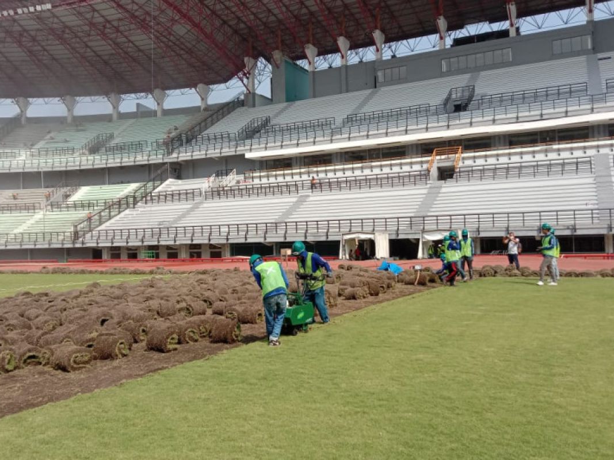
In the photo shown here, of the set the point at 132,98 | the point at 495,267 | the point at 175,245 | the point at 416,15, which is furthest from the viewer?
the point at 132,98

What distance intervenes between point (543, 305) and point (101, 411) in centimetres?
1012

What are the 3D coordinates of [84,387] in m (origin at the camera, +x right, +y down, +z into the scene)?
(-2.88, 2.04, 7.19)

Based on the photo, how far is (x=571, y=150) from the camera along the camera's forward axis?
3886 cm

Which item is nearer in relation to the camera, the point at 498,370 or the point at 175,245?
the point at 498,370

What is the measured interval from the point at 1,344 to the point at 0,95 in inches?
2929

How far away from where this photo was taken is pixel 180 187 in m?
54.9

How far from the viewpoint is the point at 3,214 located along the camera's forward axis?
183 ft

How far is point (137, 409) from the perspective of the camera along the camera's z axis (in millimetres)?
5994

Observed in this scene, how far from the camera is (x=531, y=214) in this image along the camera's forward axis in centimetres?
3206

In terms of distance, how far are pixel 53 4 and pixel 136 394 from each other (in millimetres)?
56022

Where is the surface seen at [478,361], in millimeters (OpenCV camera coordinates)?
(2338, 1793, 7623)

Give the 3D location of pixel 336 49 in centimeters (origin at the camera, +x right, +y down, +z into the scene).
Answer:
(342, -2062, 6377)

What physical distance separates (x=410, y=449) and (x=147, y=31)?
58.8 meters

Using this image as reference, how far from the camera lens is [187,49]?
198 ft

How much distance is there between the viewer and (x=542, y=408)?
562 cm

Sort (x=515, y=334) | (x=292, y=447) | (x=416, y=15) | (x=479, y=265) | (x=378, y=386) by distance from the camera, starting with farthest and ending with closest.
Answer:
(x=416, y=15) → (x=479, y=265) → (x=515, y=334) → (x=378, y=386) → (x=292, y=447)

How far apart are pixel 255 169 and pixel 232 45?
1627 cm

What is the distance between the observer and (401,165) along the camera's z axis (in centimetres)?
4470

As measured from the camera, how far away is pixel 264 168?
54477mm

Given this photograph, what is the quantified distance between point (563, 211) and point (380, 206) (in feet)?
39.0

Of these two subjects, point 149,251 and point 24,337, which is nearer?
point 24,337
